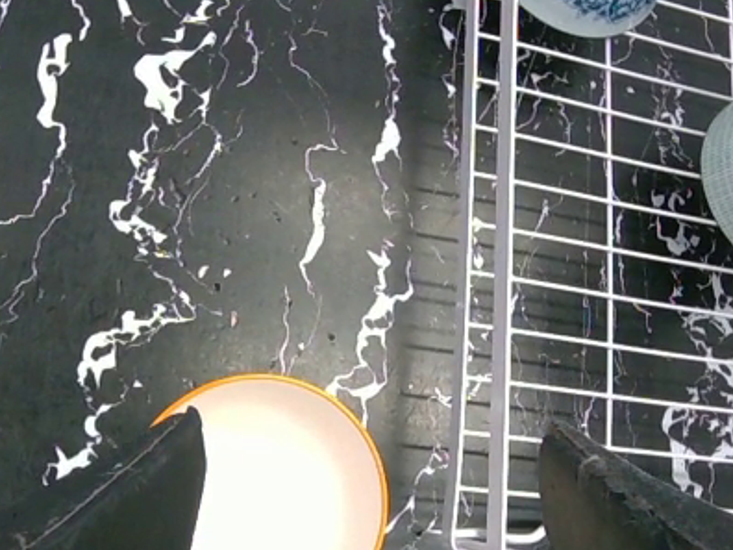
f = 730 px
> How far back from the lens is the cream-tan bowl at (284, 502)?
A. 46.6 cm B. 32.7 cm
B. 32.7 cm
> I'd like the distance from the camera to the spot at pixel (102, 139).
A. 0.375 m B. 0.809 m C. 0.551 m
A. 0.375 m
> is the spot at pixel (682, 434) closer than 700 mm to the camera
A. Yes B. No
A. Yes
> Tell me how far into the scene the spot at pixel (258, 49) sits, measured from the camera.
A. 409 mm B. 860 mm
A. 409 mm
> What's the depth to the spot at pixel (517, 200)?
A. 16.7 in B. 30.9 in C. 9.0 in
A. 16.7 in
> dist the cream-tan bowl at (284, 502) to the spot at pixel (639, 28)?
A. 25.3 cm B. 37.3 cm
B. 37.3 cm
